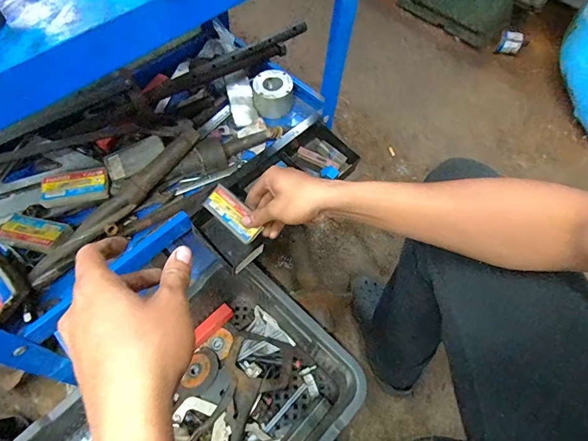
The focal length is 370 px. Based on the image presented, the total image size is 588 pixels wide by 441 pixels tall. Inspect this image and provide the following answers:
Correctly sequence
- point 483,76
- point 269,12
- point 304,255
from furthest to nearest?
point 269,12 → point 483,76 → point 304,255

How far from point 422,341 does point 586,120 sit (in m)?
0.960

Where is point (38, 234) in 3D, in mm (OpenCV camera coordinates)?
(-385, 20, 539)

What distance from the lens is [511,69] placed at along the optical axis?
4.334 ft

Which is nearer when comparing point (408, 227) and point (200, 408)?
point (408, 227)

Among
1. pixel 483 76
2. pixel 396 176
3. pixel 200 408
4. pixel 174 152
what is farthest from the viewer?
pixel 483 76

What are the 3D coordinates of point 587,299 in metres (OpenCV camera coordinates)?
(0.316, 0.085, 0.419)

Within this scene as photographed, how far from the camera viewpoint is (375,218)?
423mm

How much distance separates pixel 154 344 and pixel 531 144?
51.53 inches

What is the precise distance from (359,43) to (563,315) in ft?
3.995

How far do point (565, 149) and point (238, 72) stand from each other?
3.448ft

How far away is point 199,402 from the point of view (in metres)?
0.729

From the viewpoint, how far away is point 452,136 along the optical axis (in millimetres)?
1186

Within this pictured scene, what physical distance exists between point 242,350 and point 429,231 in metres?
0.544

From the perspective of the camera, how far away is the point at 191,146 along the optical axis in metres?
0.588

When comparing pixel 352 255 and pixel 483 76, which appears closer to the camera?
pixel 352 255

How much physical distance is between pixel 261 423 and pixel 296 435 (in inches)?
3.35

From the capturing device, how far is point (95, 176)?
0.567m

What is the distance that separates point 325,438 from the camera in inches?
23.35

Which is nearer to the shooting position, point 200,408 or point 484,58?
point 200,408

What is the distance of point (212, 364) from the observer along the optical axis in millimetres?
761

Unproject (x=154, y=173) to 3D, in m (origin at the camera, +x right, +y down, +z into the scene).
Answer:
(-0.215, -0.073, 0.563)

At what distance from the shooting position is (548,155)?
46.11 inches
